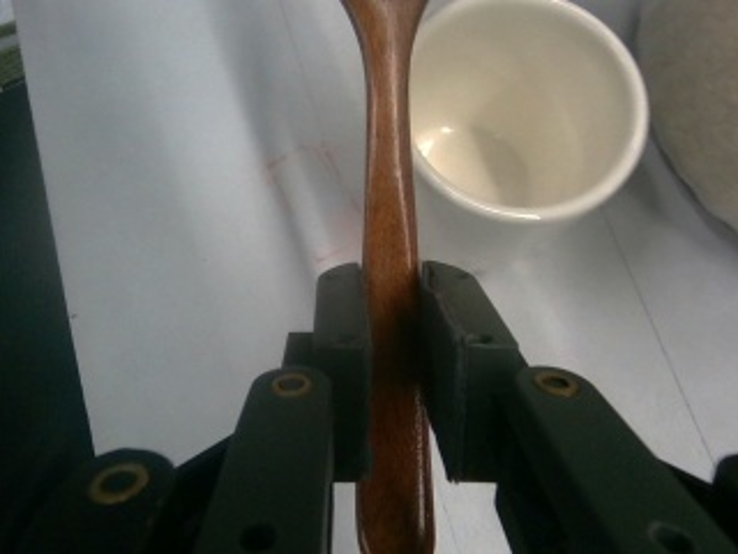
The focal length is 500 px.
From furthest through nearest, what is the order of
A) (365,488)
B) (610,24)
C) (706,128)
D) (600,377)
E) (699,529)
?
(610,24), (600,377), (706,128), (365,488), (699,529)

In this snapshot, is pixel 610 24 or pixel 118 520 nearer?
pixel 118 520

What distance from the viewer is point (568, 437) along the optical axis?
0.197 ft

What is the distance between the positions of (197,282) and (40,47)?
4.68 inches

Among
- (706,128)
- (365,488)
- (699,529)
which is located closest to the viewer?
(699,529)

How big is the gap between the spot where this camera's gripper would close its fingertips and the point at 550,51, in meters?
0.087

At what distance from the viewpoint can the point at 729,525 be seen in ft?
0.186

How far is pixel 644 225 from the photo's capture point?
0.625ft

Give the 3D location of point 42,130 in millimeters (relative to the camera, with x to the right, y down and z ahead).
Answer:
(-127, -57, 188)

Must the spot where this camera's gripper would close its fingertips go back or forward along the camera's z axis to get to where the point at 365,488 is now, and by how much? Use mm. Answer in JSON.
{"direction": "back", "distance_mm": 24}

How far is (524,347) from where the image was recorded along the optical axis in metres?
0.179

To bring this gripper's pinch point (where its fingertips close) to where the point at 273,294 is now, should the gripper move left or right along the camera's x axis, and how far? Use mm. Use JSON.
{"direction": "left", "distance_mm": 39}

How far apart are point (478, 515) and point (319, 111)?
0.515 ft

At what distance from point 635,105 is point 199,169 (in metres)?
0.144

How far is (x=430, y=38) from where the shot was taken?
12.9 centimetres

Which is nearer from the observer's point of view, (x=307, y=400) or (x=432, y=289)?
(x=307, y=400)

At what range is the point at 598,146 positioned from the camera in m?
0.136

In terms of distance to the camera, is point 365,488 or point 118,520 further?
point 365,488

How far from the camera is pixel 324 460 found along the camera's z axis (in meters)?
0.056

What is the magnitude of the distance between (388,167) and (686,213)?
151 mm

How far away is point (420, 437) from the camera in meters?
0.090

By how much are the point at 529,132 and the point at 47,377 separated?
0.257m

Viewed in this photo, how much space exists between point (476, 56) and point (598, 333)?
10.4 centimetres

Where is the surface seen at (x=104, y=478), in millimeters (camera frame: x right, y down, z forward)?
(-30, 23, 55)

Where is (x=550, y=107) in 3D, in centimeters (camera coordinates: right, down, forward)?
(5.5, -5.2, 15.5)

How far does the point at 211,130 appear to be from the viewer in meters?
0.192

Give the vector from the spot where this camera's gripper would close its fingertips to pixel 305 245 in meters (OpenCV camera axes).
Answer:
(-0.027, -0.018, 0.072)
